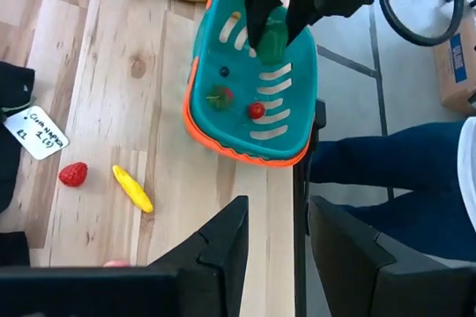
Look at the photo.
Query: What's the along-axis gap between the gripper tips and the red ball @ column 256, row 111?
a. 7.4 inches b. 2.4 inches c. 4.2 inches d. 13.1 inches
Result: d. 13.1 inches
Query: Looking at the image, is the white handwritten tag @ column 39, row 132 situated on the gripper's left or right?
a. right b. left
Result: b. left
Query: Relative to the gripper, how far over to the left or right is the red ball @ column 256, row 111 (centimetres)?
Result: 1.3 centimetres to the left
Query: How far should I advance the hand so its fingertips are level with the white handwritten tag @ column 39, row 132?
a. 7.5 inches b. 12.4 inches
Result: a. 7.5 inches
